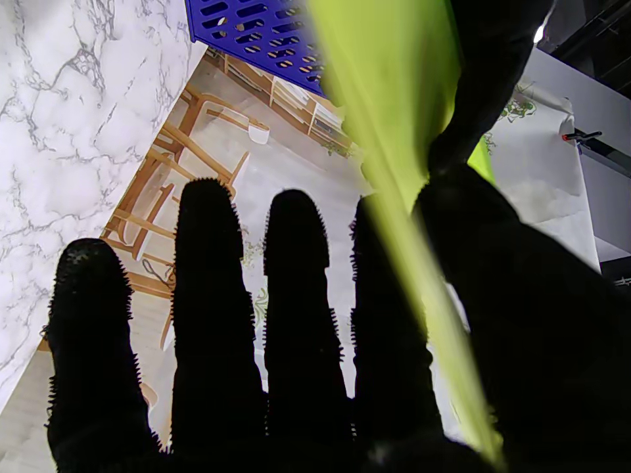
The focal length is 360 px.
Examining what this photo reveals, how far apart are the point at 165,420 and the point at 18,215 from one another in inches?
14.41

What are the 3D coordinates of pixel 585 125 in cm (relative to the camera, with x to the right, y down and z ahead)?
(143.5, -59.1, 195.0)

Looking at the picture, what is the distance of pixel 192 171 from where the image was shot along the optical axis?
2.222 feet

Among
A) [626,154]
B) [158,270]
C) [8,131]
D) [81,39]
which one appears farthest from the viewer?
[626,154]

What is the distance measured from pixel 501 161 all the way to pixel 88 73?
3.383 ft

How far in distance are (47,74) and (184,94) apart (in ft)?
1.499

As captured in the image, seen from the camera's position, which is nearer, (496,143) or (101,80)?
(101,80)

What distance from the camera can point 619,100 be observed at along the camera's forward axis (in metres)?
2.169

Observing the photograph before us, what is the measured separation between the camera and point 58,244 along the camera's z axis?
35.8 centimetres

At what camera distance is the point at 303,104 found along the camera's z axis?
0.857 meters

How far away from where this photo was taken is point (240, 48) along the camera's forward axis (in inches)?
19.16

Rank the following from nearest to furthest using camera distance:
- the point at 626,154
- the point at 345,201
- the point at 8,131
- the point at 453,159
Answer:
the point at 453,159
the point at 8,131
the point at 345,201
the point at 626,154

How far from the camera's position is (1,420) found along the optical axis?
1.380ft

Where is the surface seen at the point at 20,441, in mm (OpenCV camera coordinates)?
(-366, 255, 423)

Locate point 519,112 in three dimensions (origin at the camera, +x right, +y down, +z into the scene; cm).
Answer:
(64.2, -39.0, 115.4)

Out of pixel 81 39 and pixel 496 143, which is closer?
pixel 81 39

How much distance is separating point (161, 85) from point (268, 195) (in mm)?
324

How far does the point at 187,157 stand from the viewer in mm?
673

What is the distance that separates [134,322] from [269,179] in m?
0.382

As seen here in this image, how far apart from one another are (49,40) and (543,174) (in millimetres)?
1165

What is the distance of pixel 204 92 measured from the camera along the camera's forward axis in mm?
712

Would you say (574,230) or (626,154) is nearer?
(574,230)

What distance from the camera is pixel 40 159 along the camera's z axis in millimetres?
281
